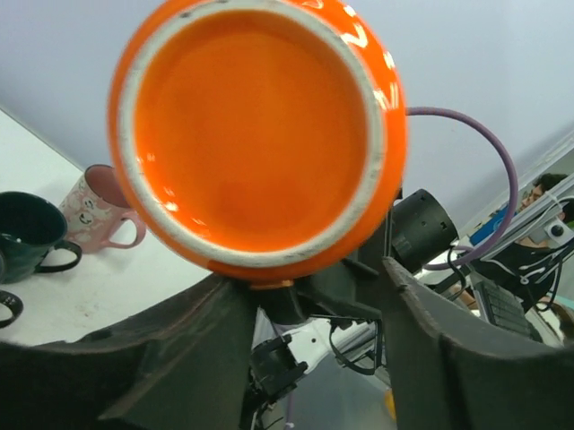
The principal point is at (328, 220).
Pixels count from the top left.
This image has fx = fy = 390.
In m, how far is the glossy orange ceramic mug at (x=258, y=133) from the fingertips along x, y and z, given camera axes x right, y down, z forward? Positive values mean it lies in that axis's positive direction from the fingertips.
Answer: -0.014, -0.040, -0.043
